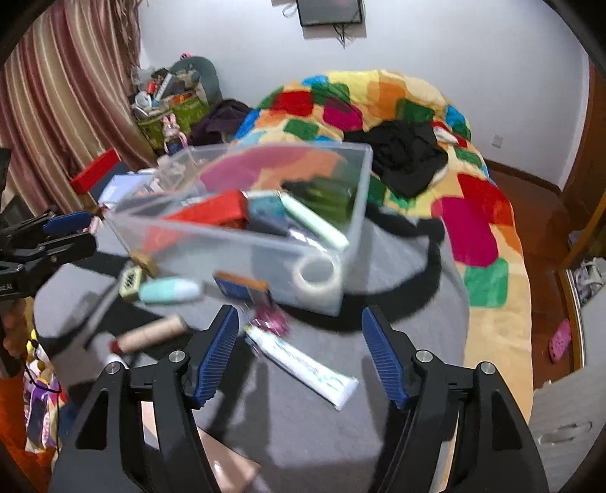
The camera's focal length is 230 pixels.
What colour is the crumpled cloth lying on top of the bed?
Black
Depth estimate for point column 238, row 387, please. Report lengths in centimeters.
14.1
What's the range from the camera to the mint bottle at column 171, row 291 in centimeters?
19.1
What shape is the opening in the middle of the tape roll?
Round
Which has more distance from the camera: the colourful patchwork blanket at column 398, row 114 or the tape roll at column 316, row 275?
colourful patchwork blanket
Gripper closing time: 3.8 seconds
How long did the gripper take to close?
The gripper took 3.8 seconds to close.
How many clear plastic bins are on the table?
One
Is the distance from the camera to the green tube at column 314, row 222 smaller than the distance from the camera to the white toothpaste tube at column 307, row 370?
nope
